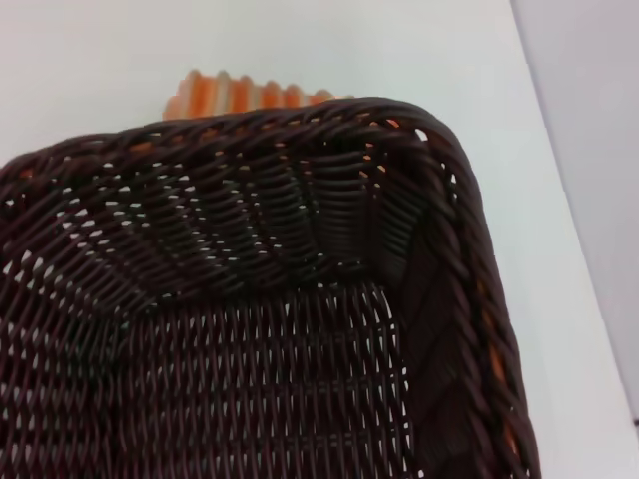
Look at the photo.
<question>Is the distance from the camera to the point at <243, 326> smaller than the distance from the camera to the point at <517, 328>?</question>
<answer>yes</answer>
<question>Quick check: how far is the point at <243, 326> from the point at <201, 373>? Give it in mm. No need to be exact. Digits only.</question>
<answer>36</answer>
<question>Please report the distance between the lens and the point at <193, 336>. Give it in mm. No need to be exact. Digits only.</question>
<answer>354</answer>
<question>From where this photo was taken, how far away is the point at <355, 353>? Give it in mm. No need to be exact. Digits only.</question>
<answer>349</answer>
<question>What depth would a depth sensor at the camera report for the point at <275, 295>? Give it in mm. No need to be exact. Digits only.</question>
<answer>366</answer>
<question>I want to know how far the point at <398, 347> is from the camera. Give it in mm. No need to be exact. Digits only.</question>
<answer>347</answer>
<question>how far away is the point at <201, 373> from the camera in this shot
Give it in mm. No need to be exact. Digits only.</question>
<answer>343</answer>
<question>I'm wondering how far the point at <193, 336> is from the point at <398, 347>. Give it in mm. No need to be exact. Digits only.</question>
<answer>120</answer>
